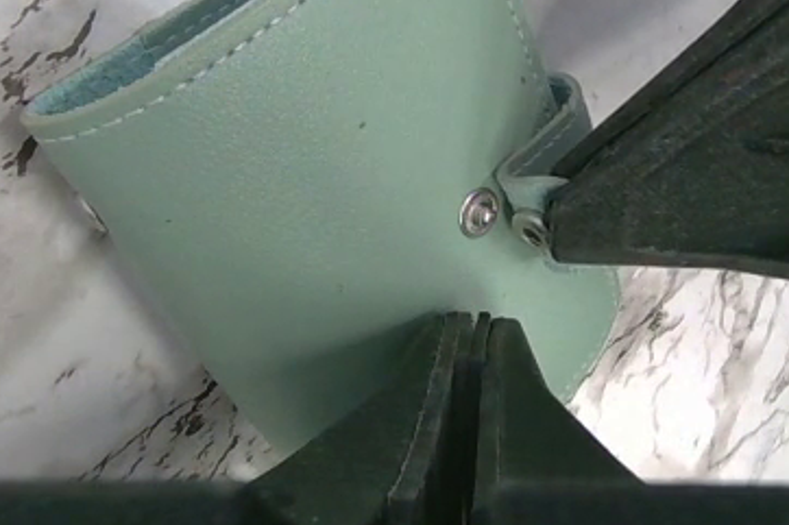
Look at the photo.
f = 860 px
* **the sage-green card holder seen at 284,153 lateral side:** Left.
